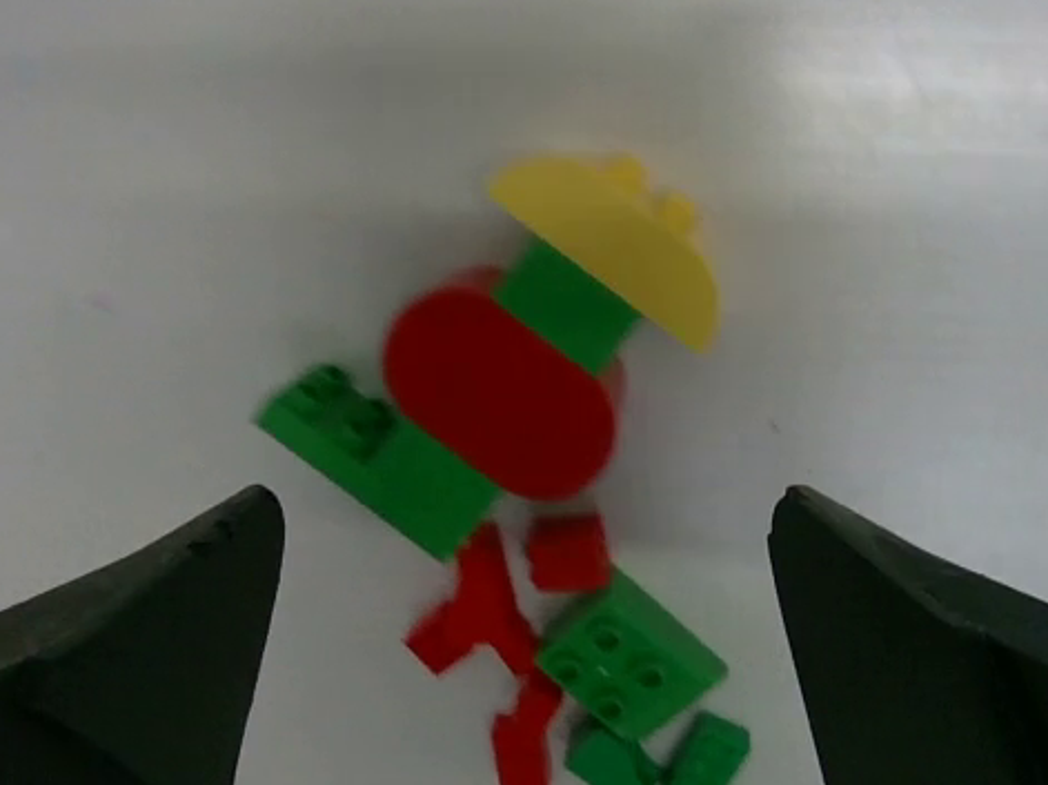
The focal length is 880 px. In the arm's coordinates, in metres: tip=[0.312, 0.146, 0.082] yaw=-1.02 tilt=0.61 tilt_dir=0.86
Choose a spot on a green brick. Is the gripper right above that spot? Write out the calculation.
Green brick: at (541, 290)
Spot straight below the gripper: (581, 396)
Offset right in the picture ≈ -0.009 m
Offset up in the picture ≈ 0.025 m
Picture right, in the arm's axes = (cos(yaw), sin(yaw)) = (cos(-1.02), sin(-1.02)) = (0.523, -0.852)
Picture up, in the arm's axes = (-sin(yaw), cos(yaw)) = (0.852, 0.523)
Move = offset right × picture right + offset up × picture up = -0.009 × (0.523, -0.852) + 0.025 × (0.852, 0.523) = (0.017, 0.021) m
New position = tip + move = (0.312, 0.146) + (0.017, 0.021) = (0.329, 0.167) m
Length of the move = √(0.017² + 0.021²) = 0.027 m
Lined up (within 0.02 m)? 0.027 ≥ 0.02, so no
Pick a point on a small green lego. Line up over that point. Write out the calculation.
Small green lego: at (610, 763)
Spot straight below the gripper: (581, 396)
Offset right in the picture ≈ 0.006 m
Offset up in the picture ≈ -0.120 m
Picture right, in the arm's axes = (cos(yaw), sin(yaw)) = (cos(-1.02), sin(-1.02)) = (0.523, -0.852)
Picture up, in the arm's axes = (-sin(yaw), cos(yaw)) = (0.852, 0.523)
Move = offset right × picture right + offset up × picture up = 0.006 × (0.523, -0.852) + (-0.120) × (0.852, 0.523) = (-0.099, -0.068) m
New position = tip + move = (0.312, 0.146) + (-0.099, -0.068) = (0.213, 0.078) m
Length of the move = √((-0.099)² + (-0.068)²) = 0.120 m
Lined up before the move (within 0.02 m)? 0.120 ≥ 0.02, so no
